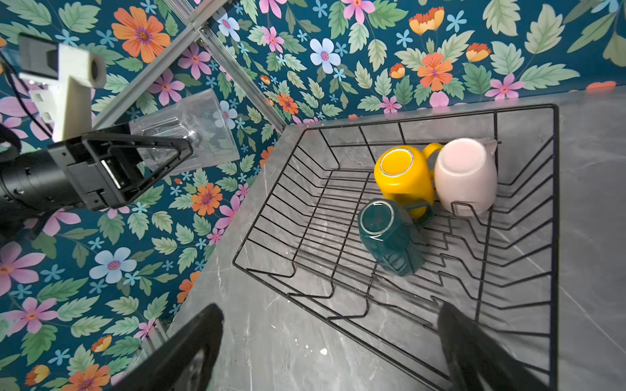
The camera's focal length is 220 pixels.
i need the depth for point (100, 222)
Reply in plain English.
Answer:
Looking through the camera, point (100, 222) is about 551 mm away.
i need the depth for point (321, 312)
Reply in plain English.
Answer:
Looking through the camera, point (321, 312) is about 410 mm away.
i need the depth for point (79, 126)
Reply in plain English.
Answer:
Looking through the camera, point (79, 126) is about 218 mm away.
